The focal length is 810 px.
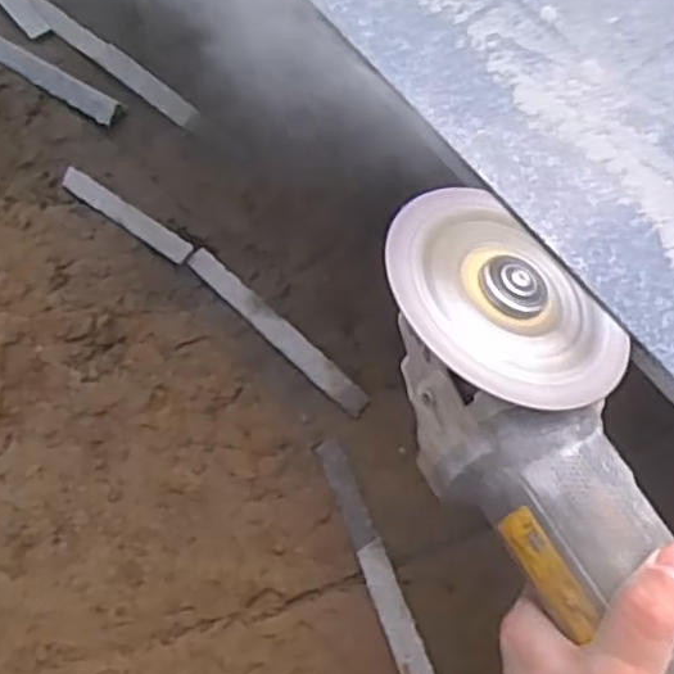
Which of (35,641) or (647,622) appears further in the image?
(35,641)

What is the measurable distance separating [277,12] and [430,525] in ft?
1.077

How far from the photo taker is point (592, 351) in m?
0.328

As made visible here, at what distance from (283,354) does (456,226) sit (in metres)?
0.270

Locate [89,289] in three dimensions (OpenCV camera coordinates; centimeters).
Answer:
(-18.8, -3.6, 61.4)

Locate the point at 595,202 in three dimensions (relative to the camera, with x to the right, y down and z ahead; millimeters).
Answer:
(113, -59, 356)

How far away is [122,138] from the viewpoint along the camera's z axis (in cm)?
63.2

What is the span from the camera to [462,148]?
366 mm

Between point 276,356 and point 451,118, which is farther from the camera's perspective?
point 276,356

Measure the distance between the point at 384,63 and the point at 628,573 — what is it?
24.3 cm

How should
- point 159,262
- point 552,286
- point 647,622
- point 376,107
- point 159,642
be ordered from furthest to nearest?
1. point 159,262
2. point 159,642
3. point 376,107
4. point 552,286
5. point 647,622

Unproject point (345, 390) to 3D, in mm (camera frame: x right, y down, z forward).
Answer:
(6, 37, 571)

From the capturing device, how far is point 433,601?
1.700 ft

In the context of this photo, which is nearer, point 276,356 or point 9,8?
point 276,356

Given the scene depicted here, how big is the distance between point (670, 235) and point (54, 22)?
534 millimetres

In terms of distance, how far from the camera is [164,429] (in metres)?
0.586

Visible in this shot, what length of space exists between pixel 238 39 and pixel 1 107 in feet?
1.176

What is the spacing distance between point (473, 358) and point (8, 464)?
399mm

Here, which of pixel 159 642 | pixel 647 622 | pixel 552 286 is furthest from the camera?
pixel 159 642

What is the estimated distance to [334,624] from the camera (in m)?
0.528

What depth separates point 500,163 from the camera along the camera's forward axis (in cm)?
36.3

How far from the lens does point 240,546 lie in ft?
1.809

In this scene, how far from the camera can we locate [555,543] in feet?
1.030
